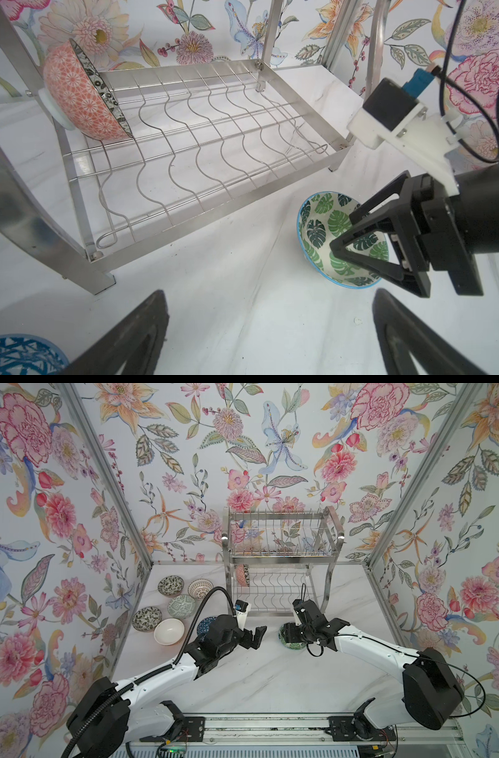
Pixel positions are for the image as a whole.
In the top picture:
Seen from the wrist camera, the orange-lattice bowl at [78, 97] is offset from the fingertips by 20.3 centimetres left.
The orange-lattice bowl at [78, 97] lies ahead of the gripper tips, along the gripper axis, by 17.9 centimetres.
